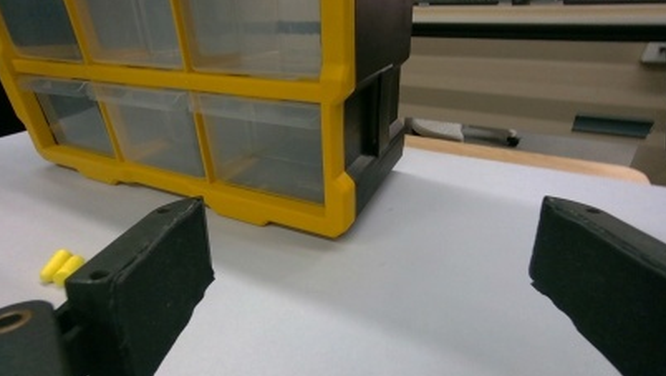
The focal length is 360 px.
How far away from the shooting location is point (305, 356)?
0.618ft

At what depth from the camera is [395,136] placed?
1.088 feet

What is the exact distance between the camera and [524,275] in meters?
0.235

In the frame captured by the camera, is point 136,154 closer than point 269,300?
No

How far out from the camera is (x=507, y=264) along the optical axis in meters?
0.245

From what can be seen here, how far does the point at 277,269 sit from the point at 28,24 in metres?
0.338

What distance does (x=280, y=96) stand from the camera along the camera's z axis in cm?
23.6

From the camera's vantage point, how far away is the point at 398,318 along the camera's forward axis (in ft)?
0.682

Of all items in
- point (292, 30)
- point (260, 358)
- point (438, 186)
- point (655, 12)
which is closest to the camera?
point (260, 358)

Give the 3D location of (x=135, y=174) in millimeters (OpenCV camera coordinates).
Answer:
(-193, -13, 353)

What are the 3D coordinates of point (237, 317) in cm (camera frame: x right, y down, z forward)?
(-5.6, 7.7, 21.4)

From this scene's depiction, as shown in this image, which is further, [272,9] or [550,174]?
[550,174]

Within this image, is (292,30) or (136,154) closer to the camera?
(292,30)

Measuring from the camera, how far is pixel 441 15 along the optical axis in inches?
53.30

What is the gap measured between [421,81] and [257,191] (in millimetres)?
1669

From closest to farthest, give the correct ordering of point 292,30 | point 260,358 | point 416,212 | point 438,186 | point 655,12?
1. point 260,358
2. point 292,30
3. point 416,212
4. point 438,186
5. point 655,12

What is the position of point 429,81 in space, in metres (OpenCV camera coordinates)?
(0.480, -0.524, 1.773)

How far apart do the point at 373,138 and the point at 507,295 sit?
14.5 centimetres

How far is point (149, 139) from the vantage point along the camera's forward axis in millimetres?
336

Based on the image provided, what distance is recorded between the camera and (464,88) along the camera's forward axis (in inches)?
67.11

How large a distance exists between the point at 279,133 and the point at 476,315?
17.8cm

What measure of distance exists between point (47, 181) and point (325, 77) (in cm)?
35.2

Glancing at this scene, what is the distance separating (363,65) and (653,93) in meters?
1.382
